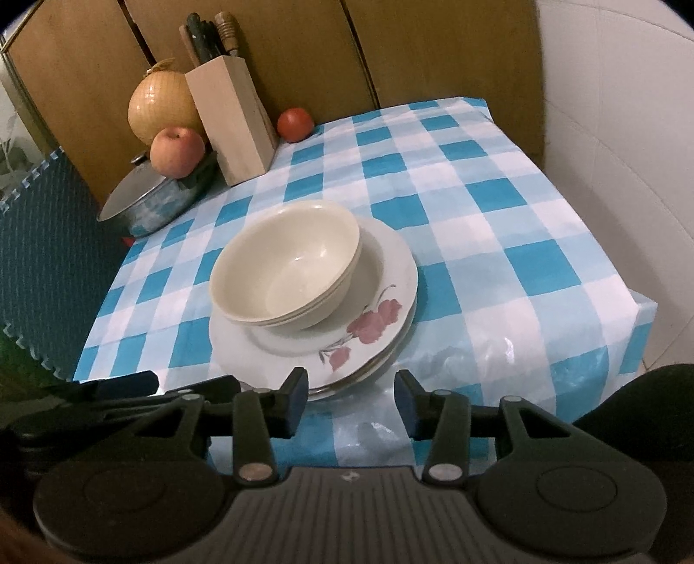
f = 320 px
(1) Give a pixel on any bowls, and its distance along the optical axis in mm. Answer N/A if you can't see it.
Solution: (285, 268), 263 mm
(2) Estimate how far from the lens point (182, 186) is. Measure in mm. Reply in plain English.
Solution: Roughly 448 mm.
(3) Give a pixel on the yellow pomelo, and its distance along the optical axis in mm. Answer N/A if you can't see it.
Solution: (161, 101), 378 mm
(4) How far does the tomato lie from the point of view of this shot? Measure in mm. Reply in plain English. Answer N/A if you can't see it.
Solution: Roughly 509 mm.
(5) Point to the wooden knife block, then give the depth in mm. Answer N/A if you can't see it.
Solution: (232, 120), 421 mm
